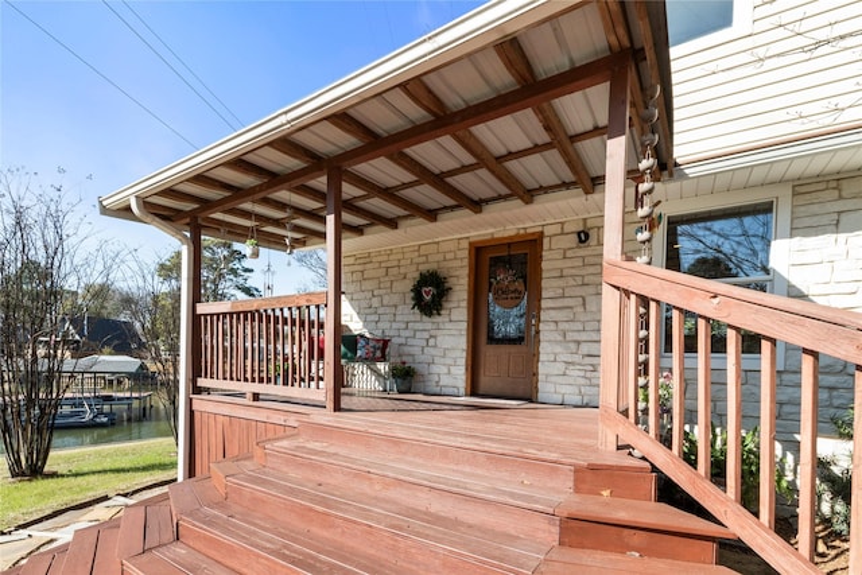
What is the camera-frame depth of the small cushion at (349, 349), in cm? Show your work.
Opposite edges: (350, 333), (348, 360)
Physical size across the view ≈ 34.3 cm
Apparent size = √((350 − 348)² + (360 − 333)²) = 27 px
Focal length ≈ 410 px
Depth = focal length × physical size ÷ apparent size = 410 × 34.3 ÷ 27 = 520.9 cm
